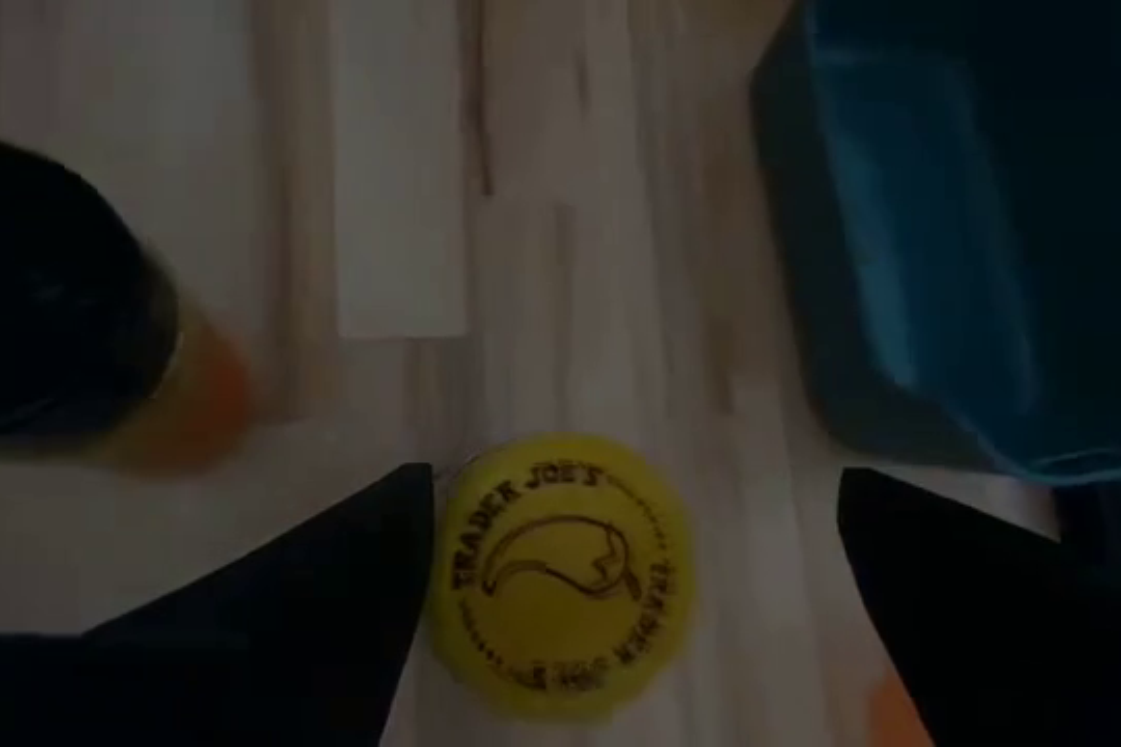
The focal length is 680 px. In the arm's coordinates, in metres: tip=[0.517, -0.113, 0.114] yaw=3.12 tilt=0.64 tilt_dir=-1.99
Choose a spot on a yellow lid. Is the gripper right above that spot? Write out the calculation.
Yellow lid: at (561, 571)
Going straight down, the gripper lands at: (633, 497)
Error right in the picture ≈ -0.013 m
Error up in the picture ≈ -0.012 m
Picture right, in the arm's axes = (cos(yaw), sin(yaw)) = (cos(3.12), sin(3.12)) = (-1.000, 0.022)
Picture up, in the arm's axes = (-sin(yaw), cos(yaw)) = (-0.022, -1.000)
Move = error right × picture right + error up × picture up = -0.013 × (-1.000, 0.022) + (-0.012) × (-0.022, -1.000) = (0.013, 0.012) m
Target = tip + move = (0.517, -0.113) + (0.013, 0.012) = (0.530, -0.101) m
Length of the move = √(0.013² + 0.012²) = 0.018 m
Lined up (within 0.02 m)? 0.018 < 0.02, so yes
